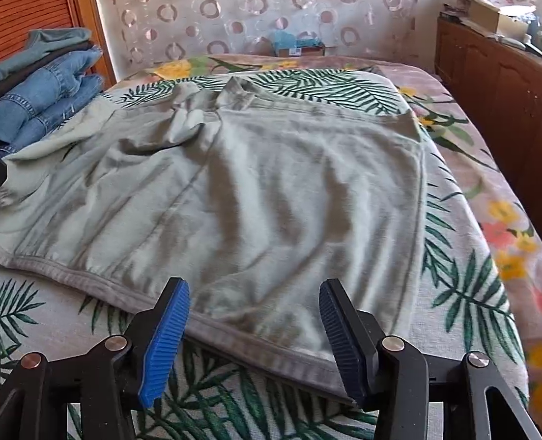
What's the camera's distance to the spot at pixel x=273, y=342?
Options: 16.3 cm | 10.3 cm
10.3 cm
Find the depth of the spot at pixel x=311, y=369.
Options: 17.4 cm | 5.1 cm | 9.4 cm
9.4 cm
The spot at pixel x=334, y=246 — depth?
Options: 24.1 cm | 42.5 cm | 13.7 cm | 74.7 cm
13.7 cm
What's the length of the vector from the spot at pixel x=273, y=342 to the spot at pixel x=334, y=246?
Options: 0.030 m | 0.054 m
0.054 m
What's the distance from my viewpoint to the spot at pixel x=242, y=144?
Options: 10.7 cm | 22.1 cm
22.1 cm
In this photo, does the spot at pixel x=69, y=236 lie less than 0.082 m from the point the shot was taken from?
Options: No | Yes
No
